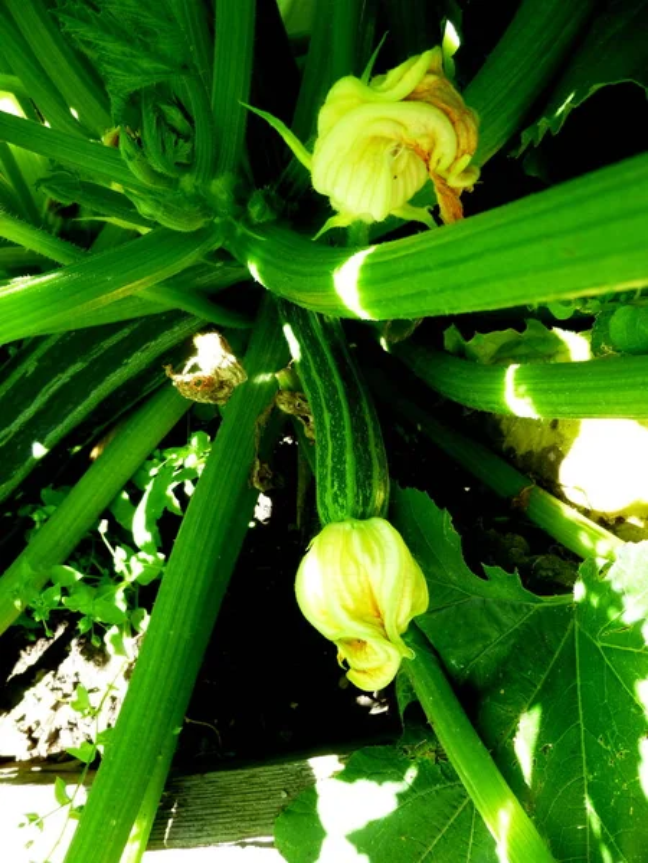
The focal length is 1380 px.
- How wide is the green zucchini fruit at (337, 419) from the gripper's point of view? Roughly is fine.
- 32 mm
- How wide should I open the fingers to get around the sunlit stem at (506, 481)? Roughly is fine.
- 17 mm
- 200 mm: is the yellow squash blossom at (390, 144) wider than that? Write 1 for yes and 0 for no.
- 0
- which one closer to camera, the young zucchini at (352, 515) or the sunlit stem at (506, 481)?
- the young zucchini
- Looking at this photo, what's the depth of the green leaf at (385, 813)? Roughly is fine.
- 736 mm
